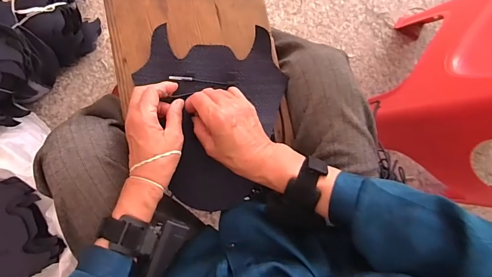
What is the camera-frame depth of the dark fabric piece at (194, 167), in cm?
45.1
